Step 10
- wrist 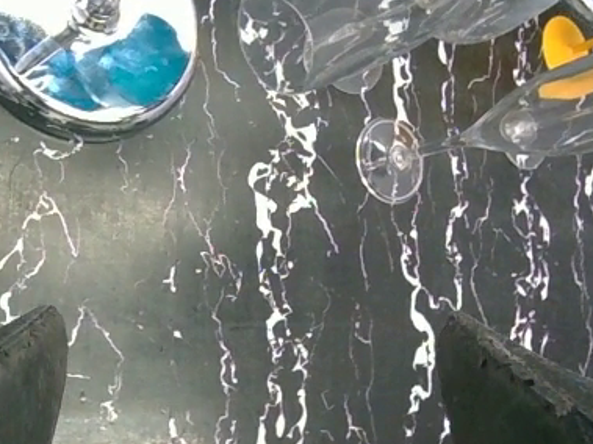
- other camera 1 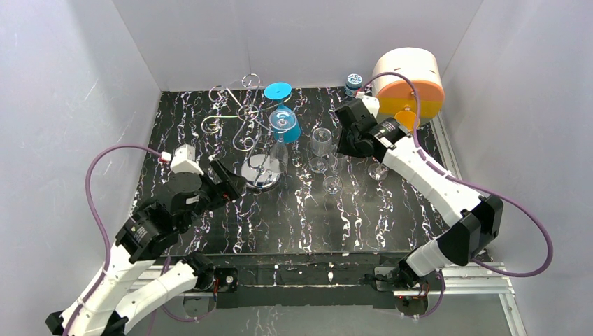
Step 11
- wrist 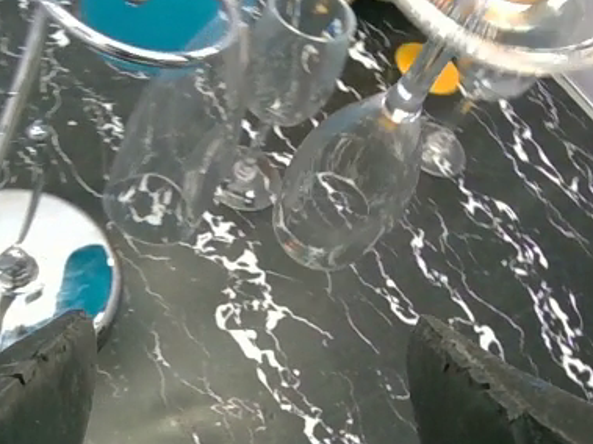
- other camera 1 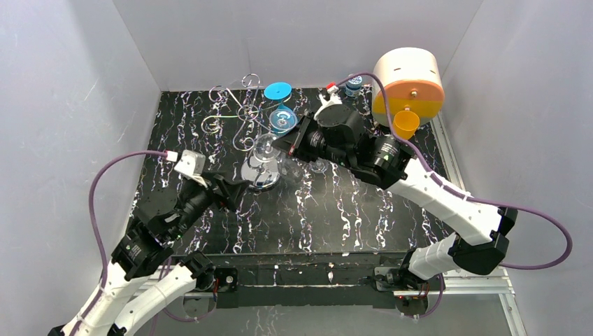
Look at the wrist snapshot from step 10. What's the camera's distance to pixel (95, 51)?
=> roughly 15.3 inches
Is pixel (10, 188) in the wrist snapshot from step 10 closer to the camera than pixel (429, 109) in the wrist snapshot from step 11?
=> yes
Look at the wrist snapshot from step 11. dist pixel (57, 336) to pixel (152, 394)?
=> roughly 13.5 inches
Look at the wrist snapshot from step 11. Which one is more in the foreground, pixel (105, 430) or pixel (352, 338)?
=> pixel (105, 430)
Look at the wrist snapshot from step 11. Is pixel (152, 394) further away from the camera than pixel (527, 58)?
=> yes
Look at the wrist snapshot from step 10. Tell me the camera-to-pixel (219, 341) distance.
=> roughly 17.2 inches
